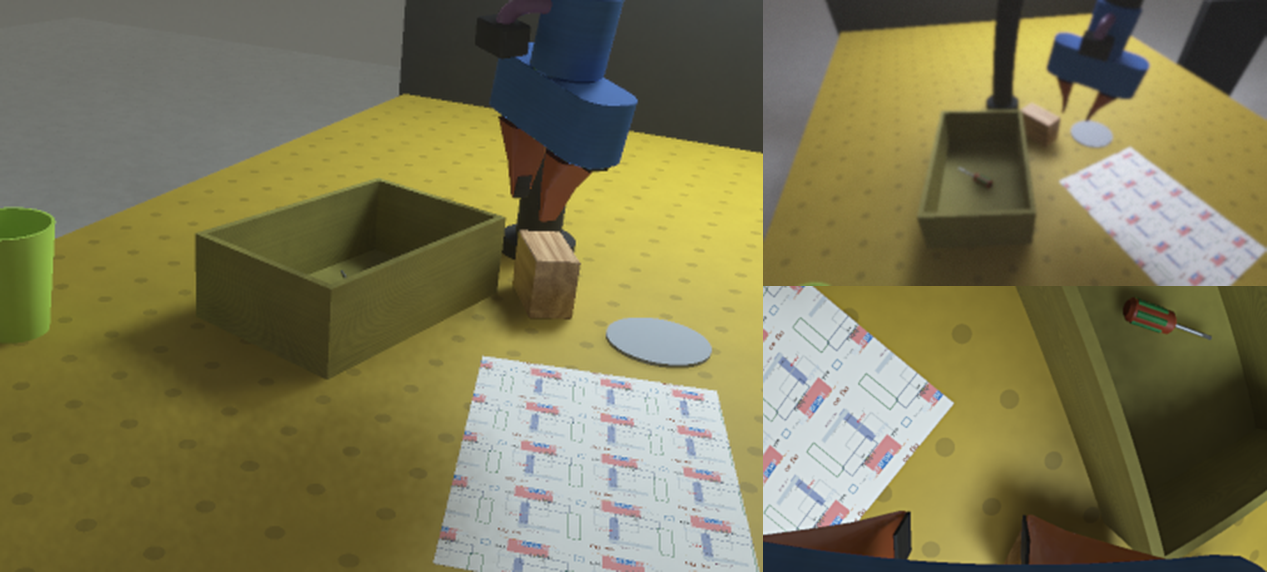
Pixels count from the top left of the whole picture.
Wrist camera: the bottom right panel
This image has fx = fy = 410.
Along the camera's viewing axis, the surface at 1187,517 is 0.259 metres out.
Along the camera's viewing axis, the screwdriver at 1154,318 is 0.274 metres out.
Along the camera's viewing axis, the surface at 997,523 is 0.299 metres out.
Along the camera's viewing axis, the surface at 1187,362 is 0.306 metres out.
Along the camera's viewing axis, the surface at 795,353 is 0.251 metres out.
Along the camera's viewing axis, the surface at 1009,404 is 0.286 metres out.
